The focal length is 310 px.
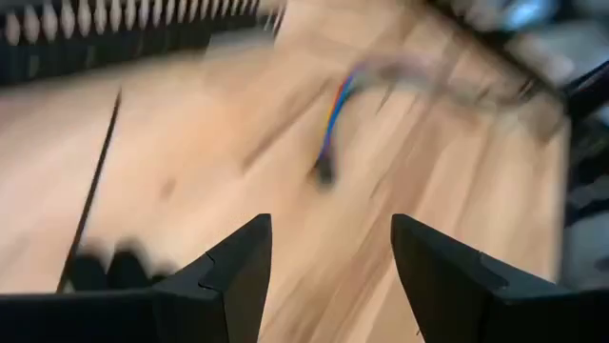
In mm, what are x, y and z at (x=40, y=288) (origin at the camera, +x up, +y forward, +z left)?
(-75, 202, 177)

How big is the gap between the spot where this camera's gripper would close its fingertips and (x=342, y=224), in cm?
20.0

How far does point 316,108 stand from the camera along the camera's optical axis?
36.5cm

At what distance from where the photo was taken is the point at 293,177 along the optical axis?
31.1 cm

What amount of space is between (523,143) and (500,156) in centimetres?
7.5

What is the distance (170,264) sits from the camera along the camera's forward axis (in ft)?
0.774

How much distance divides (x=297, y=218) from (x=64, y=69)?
248 mm

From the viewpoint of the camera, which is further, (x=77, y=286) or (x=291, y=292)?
(x=291, y=292)

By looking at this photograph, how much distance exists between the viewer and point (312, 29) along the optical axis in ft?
1.421

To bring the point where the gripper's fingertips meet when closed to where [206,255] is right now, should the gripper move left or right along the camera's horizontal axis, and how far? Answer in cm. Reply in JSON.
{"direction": "left", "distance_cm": 3.3}

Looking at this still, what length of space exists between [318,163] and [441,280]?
259 millimetres

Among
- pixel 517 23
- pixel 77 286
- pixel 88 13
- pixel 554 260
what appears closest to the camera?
pixel 77 286

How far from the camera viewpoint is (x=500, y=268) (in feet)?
0.217

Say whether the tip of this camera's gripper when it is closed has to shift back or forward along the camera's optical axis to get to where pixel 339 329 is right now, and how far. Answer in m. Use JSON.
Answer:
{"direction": "forward", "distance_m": 0.149}

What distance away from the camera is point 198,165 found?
0.281 meters

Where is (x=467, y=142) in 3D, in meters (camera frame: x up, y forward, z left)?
(0.046, 0.441, -0.231)

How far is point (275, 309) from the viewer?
9.75 inches

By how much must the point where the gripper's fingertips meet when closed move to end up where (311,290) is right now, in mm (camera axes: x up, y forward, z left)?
(-81, 156, 6)

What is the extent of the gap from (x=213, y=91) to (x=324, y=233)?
0.612ft

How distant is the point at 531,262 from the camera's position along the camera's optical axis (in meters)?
0.373

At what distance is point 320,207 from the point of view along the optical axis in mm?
306

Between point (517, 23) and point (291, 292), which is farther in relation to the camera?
point (517, 23)

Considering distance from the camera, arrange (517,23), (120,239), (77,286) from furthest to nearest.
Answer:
(517,23) > (120,239) > (77,286)

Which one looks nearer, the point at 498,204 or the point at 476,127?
the point at 498,204

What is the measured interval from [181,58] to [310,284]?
0.875 feet

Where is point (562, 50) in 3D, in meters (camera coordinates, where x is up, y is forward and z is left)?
(0.235, 0.580, -0.487)
